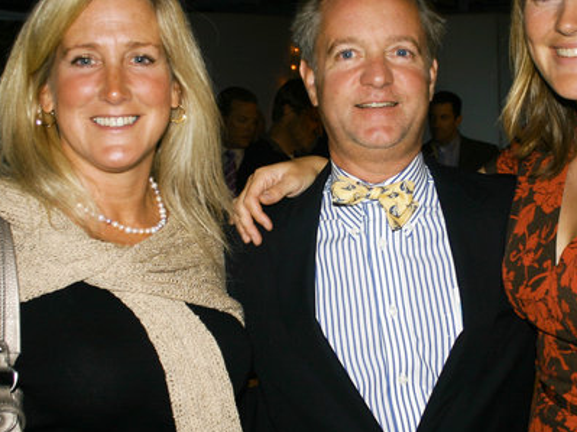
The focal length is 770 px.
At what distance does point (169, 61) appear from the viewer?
6.54ft

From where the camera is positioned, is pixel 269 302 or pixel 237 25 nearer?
pixel 269 302

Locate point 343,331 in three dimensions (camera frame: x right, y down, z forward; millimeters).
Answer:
(132, 276, 1839)

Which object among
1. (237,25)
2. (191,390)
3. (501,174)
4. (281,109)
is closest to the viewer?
(191,390)

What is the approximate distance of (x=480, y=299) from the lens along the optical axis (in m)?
1.78

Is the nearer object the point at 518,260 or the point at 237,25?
the point at 518,260

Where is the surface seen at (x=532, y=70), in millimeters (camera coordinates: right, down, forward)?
(662, -396, 2052)

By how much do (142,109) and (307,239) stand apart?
51 cm

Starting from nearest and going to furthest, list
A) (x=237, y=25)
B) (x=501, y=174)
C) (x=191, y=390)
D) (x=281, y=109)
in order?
(x=191, y=390)
(x=501, y=174)
(x=281, y=109)
(x=237, y=25)

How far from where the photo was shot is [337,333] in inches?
72.5

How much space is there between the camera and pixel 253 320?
1.91 metres

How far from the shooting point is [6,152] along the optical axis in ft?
6.07

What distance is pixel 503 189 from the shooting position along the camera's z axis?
198 cm

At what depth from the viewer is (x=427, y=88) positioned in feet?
6.67

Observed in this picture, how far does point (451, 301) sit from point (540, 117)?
1.90ft

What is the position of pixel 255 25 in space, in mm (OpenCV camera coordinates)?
(-429, -2495, 10127)

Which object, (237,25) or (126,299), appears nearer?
(126,299)

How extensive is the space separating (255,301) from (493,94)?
30.2 feet

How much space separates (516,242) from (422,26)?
653 mm

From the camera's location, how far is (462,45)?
10459 mm

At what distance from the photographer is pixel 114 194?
1925 millimetres

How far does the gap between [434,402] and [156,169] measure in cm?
99

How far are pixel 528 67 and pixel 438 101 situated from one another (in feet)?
17.1
